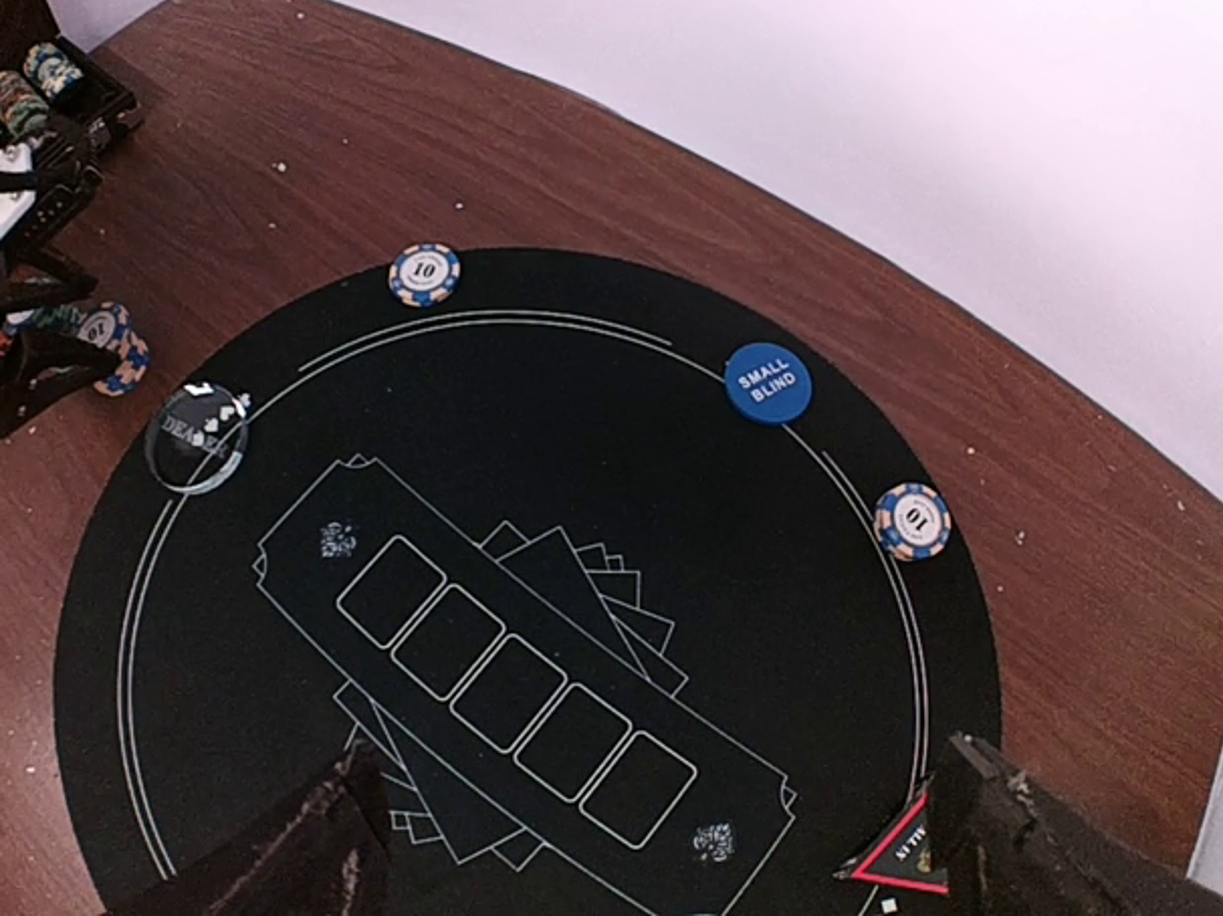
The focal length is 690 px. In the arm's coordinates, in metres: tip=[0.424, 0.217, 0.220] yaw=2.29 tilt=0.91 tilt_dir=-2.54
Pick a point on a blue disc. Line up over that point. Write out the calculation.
Blue disc: pixel (769, 380)
Going straight down, the gripper lands at: (597, 774)
Gap right in the picture: about 0.089 m
Gap up in the picture: about 0.199 m
Picture right, in the arm's axes = (cos(yaw), sin(yaw)) = (cos(2.29), sin(2.29)) = (-0.659, 0.752)
Picture up, in the arm's axes = (-sin(yaw), cos(yaw)) = (-0.752, -0.659)
Move = gap right * picture right + gap up * picture up = 0.089 * (-0.659, 0.752) + 0.199 * (-0.752, -0.659) = (-0.208, -0.064) m
New position = tip + move = (0.424, 0.217) + (-0.208, -0.064) = (0.216, 0.153) m
Length of the move = sqrt((-0.208)^2 + (-0.064)^2) = 0.218 m
Lined up already (within 0.02 m)? 0.218 >= 0.02, so no
